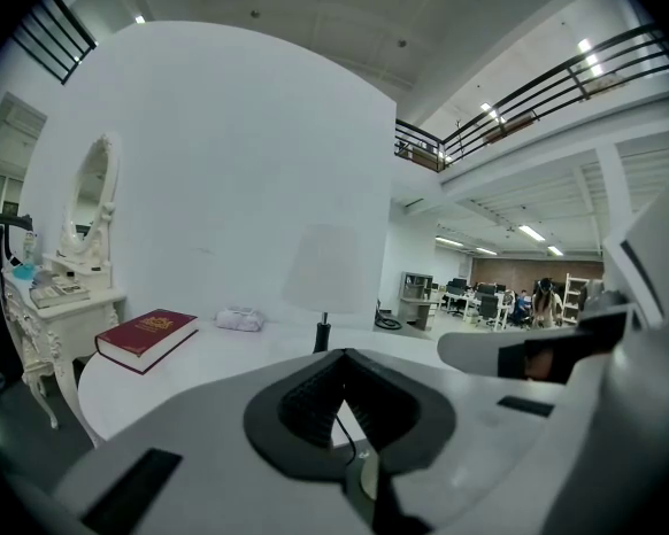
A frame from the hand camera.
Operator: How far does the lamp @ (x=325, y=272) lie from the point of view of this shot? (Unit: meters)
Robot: 0.34 metres
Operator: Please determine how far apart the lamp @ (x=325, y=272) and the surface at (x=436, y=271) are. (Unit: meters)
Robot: 4.91 metres
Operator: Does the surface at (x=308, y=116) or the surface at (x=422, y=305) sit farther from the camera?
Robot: the surface at (x=422, y=305)
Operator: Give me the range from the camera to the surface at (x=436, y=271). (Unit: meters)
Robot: 4.37 metres
